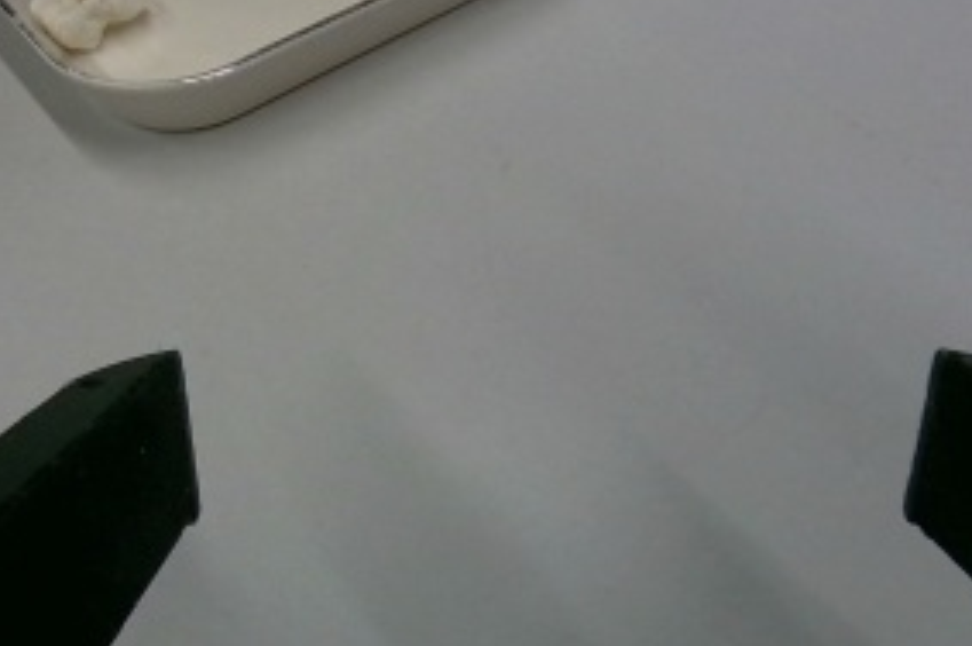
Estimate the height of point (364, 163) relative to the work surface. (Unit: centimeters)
Its height is 0.0 cm.
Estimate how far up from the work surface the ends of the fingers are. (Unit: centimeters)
I'd estimate 2.5 cm.
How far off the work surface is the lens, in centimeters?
It's 12.1 cm up.
